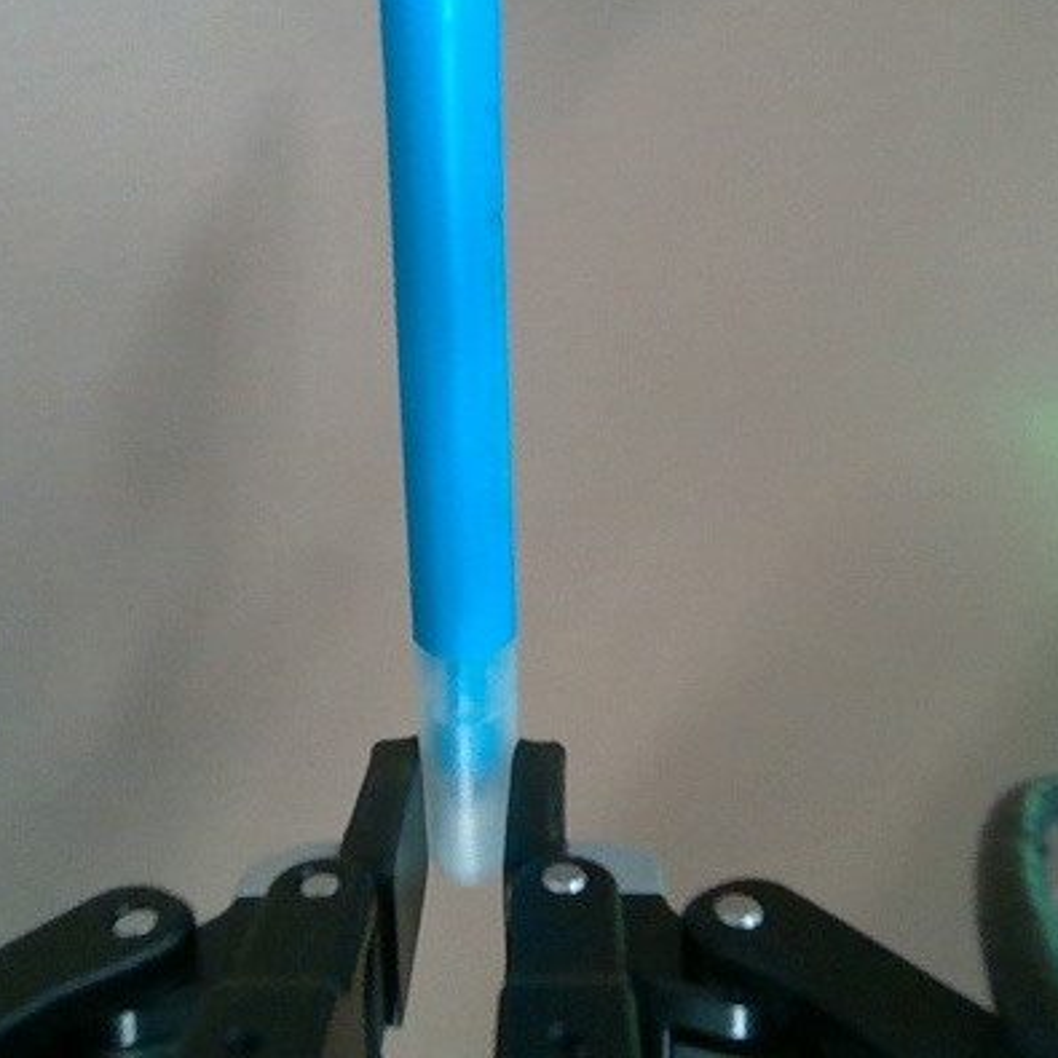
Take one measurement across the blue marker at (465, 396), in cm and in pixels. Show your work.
Real size ≈ 1.4 cm
Edge pixels: (401, 399), (513, 395)
Apparent size = √((513 - 401)² + (399 - 395)²) = 112 px
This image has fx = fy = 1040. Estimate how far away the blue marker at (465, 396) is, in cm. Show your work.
Distance from the camera = focal length × real size / apparent size = 1040 × 1.4 / 112 = 13.0 cm
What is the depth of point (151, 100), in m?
0.294
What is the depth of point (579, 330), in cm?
37.7
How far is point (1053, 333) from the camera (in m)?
0.484
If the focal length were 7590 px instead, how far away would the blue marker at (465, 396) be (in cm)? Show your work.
Distance from the camera = focal length × real size / apparent size = 7590 × 1.4 / 112 = 94.9 cm
